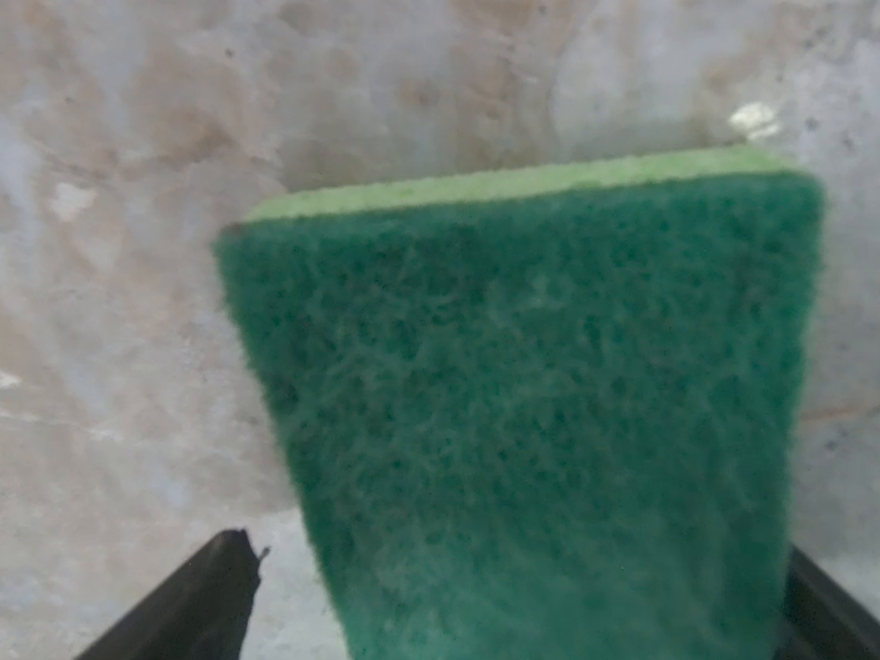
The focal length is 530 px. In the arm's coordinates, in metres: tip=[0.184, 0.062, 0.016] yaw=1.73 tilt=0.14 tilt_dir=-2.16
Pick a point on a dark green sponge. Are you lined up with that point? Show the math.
Dark green sponge: at (587, 594)
Spot straight below the gripper: (491, 560)
Offset right in the image ≈ 0.016 m
Offset up in the image ≈ 0.011 m, ignoring height (the point only appears below the landing spot because of the viewpoint)
Image right, in the arm's axes = (cos(yaw), sin(yaw)) = (cos(1.73), sin(1.73)) = (-0.159, 0.987)
Image up, in the arm's axes = (-sin(yaw), cos(yaw)) = (-0.987, -0.159)
Move = offset right × image right + offset up × image up = 0.016 × (-0.159, 0.987) + 0.011 × (-0.987, -0.159) = (-0.013, 0.014) m
New position = tip + move = (0.184, 0.062) + (-0.013, 0.014) = (0.171, 0.076) m
Length of the move = √((-0.013)² + 0.014²) = 0.019 m
Lined up (within 0.02 m)? 0.019 < 0.02, so yes
